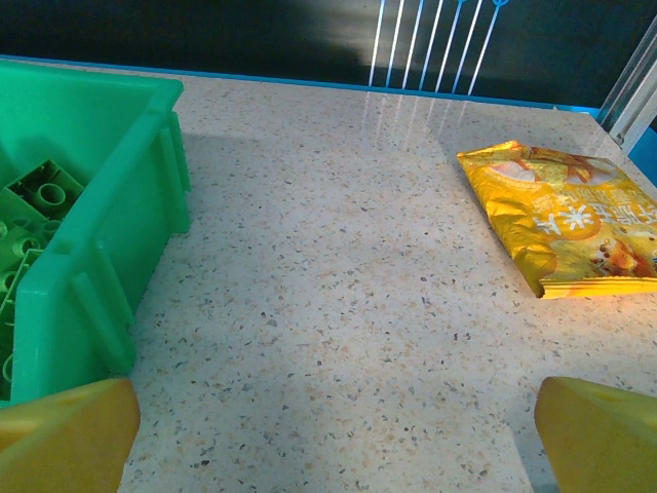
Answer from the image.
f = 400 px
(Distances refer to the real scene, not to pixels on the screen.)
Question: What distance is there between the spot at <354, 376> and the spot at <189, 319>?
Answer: They're about 8.6 centimeters apart.

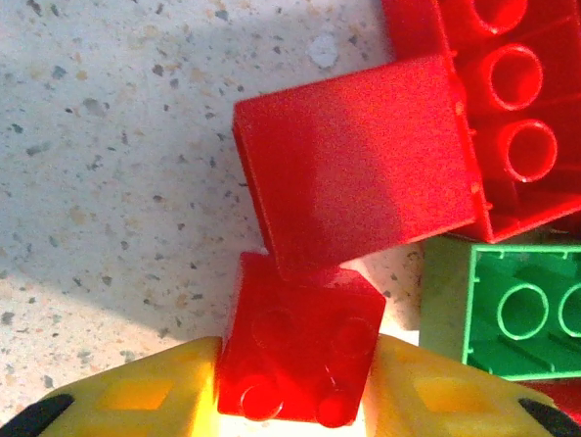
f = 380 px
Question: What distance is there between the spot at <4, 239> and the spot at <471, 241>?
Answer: They're about 10.6 centimeters apart.

